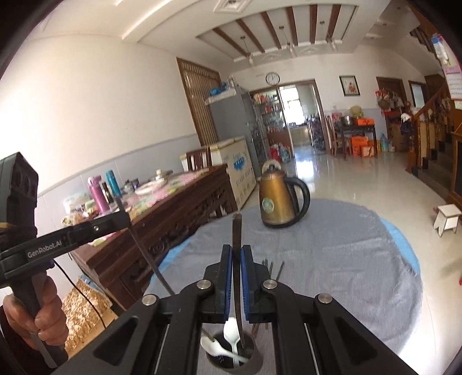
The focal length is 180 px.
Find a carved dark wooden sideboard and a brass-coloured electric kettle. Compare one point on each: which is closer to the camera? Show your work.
Carved dark wooden sideboard: at (116, 264), depth ≈ 46.0 cm
Brass-coloured electric kettle: at (279, 208), depth ≈ 63.6 cm
Compare the depths: 46.0 < 63.6
Closer: carved dark wooden sideboard
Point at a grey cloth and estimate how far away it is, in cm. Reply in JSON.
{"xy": [340, 251], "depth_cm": 45.0}
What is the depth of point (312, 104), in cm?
392.7
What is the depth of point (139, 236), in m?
0.563
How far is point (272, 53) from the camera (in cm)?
294.1
